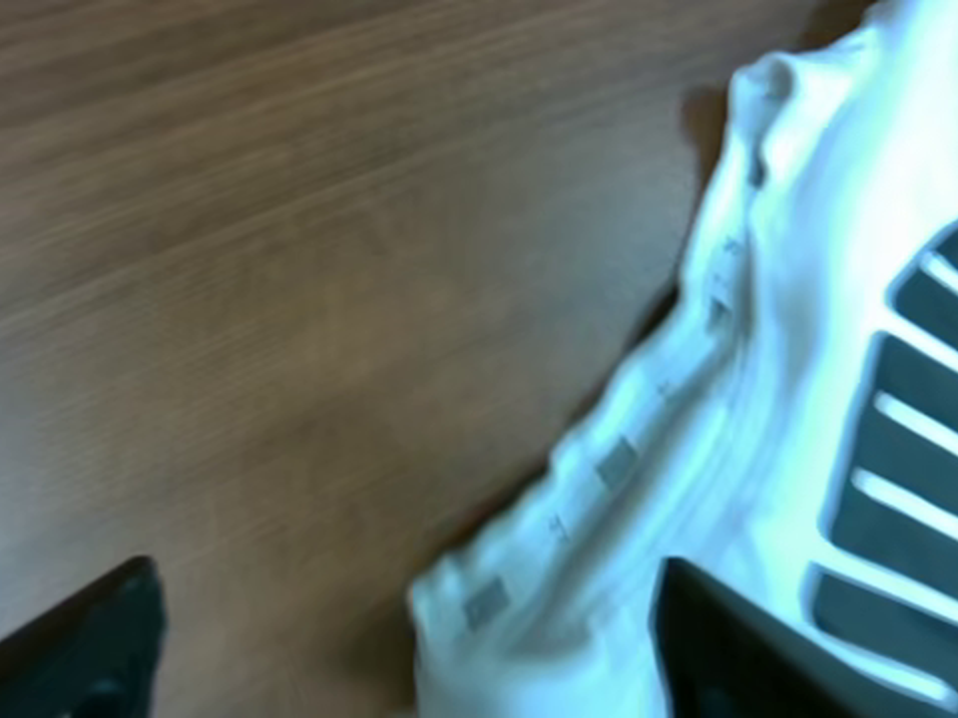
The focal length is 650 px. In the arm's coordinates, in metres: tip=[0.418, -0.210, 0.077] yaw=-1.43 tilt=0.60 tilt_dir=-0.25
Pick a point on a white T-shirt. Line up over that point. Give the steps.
White T-shirt: at (809, 447)
Spot straight below the gripper: (332, 512)
Error right in the picture ≈ 0.159 m
Error up in the picture ≈ 0.018 m
Picture right, in the arm's axes = (cos(yaw), sin(yaw)) = (cos(-1.43), sin(-1.43)) = (0.140, -0.990)
Picture up, in the arm's axes = (-sin(yaw), cos(yaw)) = (0.990, 0.140)
Move = error right × picture right + error up × picture up = 0.159 × (0.140, -0.990) + 0.018 × (0.990, 0.140) = (0.040, -0.155) m
New position = tip + move = (0.418, -0.210) + (0.040, -0.155) = (0.458, -0.365) m
Length of the move = √(0.040² + (-0.155)²) = 0.160 m
Already lined up (within 0.02 m)? 0.160 ≥ 0.02, so no
